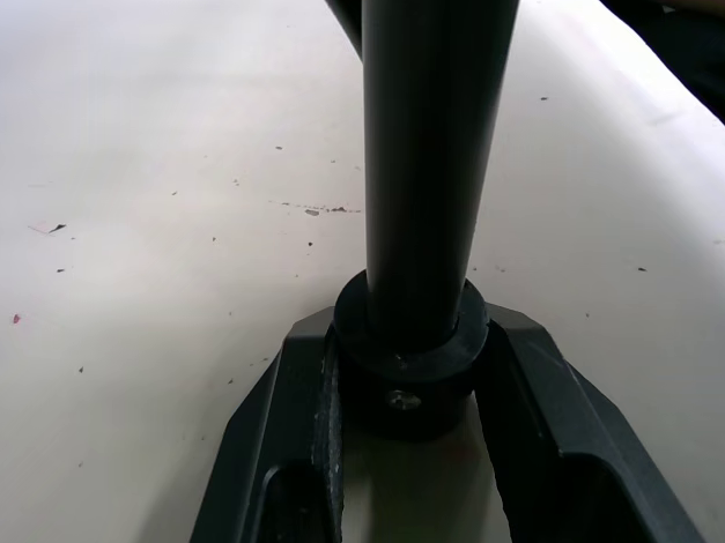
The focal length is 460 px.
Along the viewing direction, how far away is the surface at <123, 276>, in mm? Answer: Close to 120 millimetres.
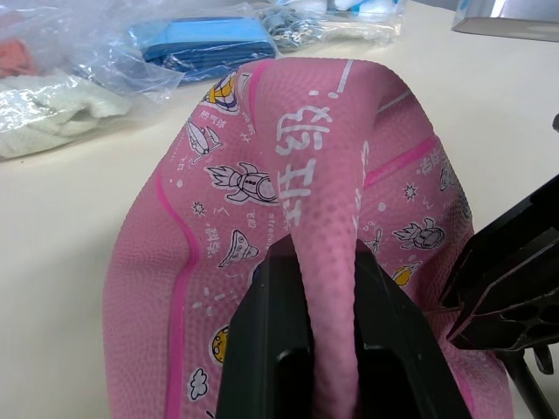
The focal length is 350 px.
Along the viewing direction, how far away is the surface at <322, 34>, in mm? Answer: Close to 520 millimetres.
